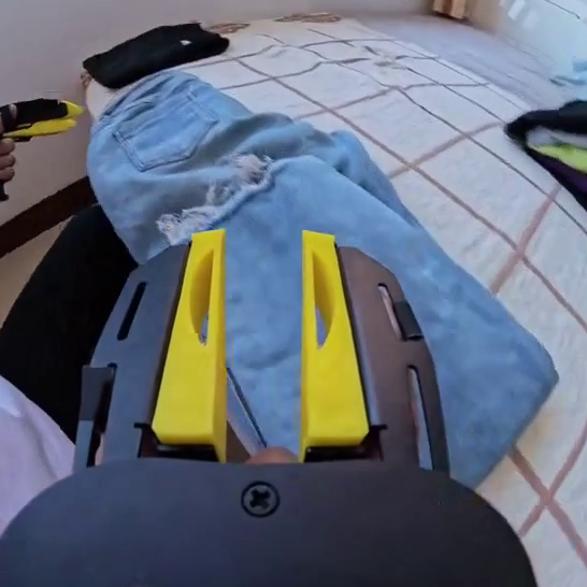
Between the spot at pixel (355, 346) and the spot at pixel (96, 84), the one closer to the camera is the spot at pixel (355, 346).
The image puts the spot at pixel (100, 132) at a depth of 12 in.
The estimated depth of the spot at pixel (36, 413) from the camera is 8 in.
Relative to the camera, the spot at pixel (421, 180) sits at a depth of 12 in.
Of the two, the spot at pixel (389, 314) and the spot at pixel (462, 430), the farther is the spot at pixel (462, 430).
